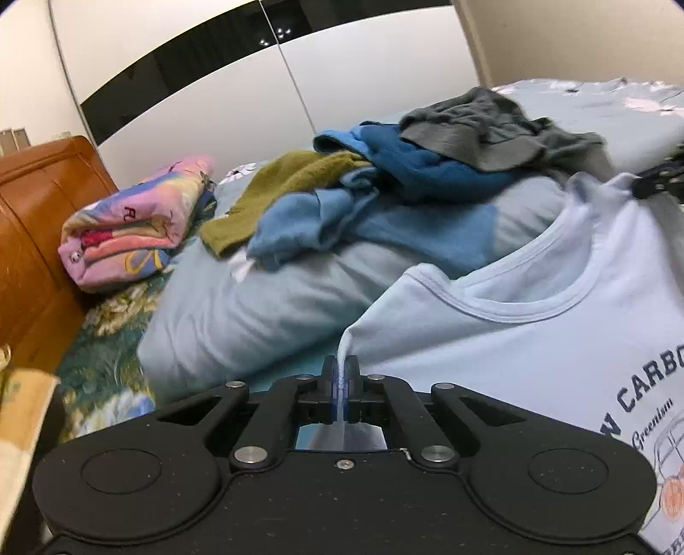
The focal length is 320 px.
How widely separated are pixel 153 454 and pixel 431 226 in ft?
0.96

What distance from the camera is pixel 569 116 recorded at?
0.48 metres

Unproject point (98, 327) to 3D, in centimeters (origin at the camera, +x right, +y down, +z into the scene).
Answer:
(-58.6, 10.3, 58.3)

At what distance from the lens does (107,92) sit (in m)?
1.06

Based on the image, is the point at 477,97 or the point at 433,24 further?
the point at 433,24

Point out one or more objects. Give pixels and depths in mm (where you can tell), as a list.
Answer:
- brown headboard (38, 223)
- folded pink patterned blanket (137, 225): 711 mm
- pale blue T-shirt (534, 341)

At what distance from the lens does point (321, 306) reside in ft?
0.95

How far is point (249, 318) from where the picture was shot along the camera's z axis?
11.37 inches

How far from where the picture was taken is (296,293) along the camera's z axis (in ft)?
0.96

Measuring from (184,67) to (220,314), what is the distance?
1.53 meters

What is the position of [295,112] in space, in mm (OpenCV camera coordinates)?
(-251, -846, 1397)

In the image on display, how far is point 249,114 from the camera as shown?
1345 mm

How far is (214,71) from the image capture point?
3.916ft

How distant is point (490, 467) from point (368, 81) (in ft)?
5.64

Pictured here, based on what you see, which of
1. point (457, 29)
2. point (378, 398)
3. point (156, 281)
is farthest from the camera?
point (457, 29)

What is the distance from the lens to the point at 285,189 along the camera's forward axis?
0.35m

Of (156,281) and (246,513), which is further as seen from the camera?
(156,281)

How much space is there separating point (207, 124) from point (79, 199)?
74.3 cm
